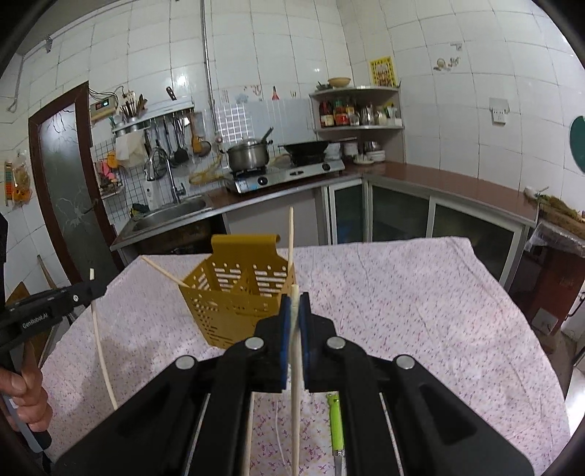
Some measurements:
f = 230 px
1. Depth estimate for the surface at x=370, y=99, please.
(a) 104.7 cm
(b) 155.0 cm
b
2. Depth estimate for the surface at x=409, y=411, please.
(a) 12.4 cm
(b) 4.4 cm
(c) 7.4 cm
b
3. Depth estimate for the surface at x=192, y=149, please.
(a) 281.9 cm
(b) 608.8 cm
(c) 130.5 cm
c
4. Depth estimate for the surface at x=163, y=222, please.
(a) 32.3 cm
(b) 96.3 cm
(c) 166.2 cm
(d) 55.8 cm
b
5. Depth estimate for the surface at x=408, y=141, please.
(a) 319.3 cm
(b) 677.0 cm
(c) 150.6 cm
c
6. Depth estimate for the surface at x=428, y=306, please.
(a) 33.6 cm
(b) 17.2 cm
a
